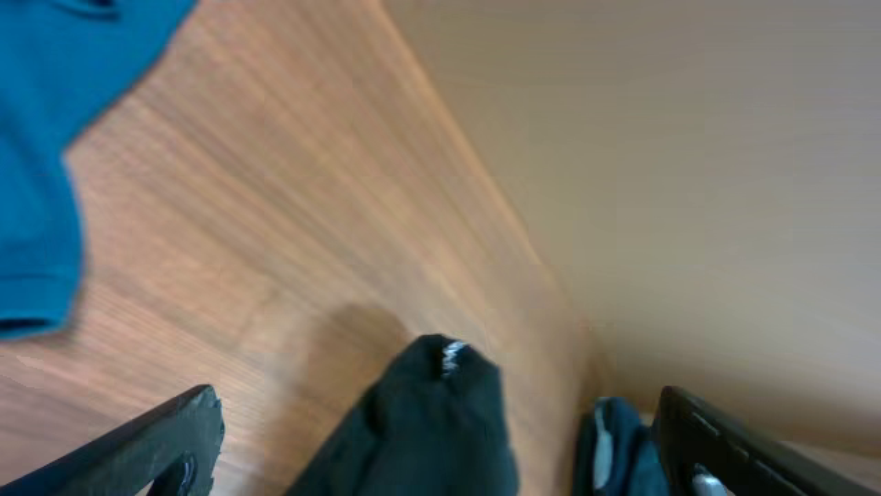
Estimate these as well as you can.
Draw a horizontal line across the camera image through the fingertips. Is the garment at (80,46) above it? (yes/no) yes
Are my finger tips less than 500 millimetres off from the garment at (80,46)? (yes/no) yes
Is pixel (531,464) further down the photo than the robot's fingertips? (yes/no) yes
